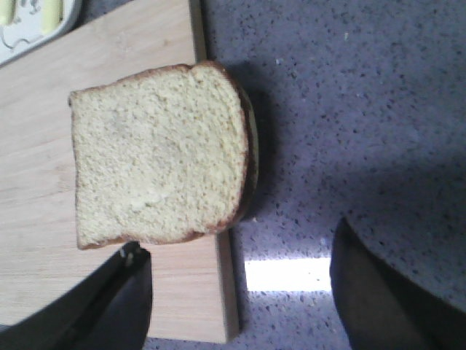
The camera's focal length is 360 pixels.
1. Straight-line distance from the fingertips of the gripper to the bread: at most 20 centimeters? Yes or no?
Yes
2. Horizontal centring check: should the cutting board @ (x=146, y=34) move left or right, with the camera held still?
right
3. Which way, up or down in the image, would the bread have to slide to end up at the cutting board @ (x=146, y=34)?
up
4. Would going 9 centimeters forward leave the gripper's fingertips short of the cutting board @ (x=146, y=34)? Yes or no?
Yes
